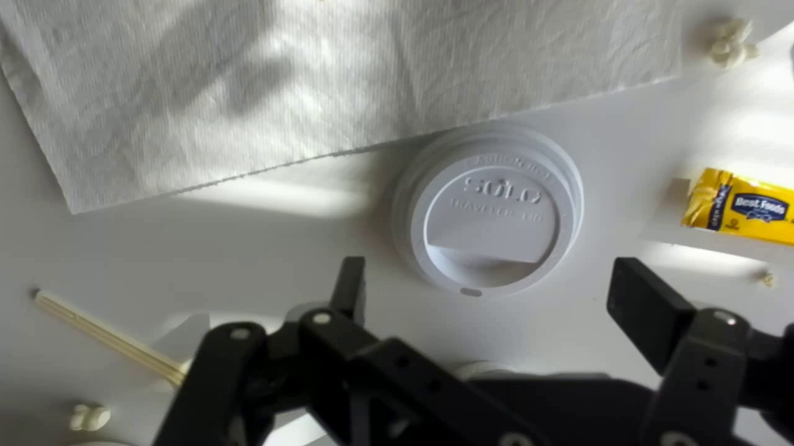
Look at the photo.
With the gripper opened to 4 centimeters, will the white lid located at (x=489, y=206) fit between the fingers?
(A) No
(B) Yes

A

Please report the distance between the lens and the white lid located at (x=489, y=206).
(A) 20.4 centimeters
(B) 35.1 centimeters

A

